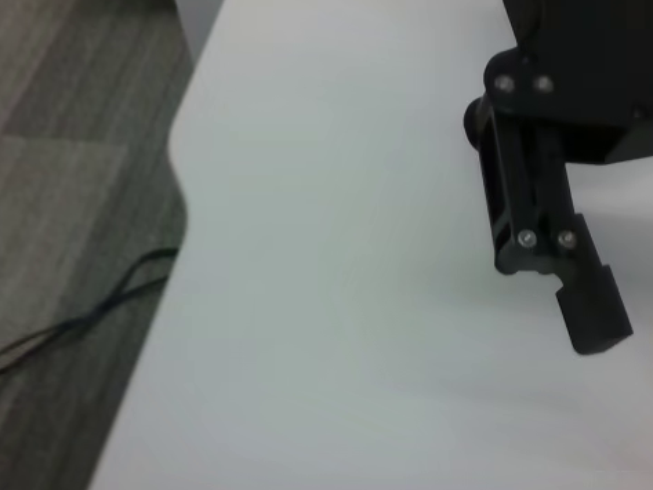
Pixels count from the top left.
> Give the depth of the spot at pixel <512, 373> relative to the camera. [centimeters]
28.0cm
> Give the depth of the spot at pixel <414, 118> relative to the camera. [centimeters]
36.1cm
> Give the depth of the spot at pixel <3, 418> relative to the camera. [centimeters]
112.5cm
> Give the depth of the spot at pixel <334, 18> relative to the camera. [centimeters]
40.8cm
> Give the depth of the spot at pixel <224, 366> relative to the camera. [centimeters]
29.1cm
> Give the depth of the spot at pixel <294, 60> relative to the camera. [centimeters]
39.2cm
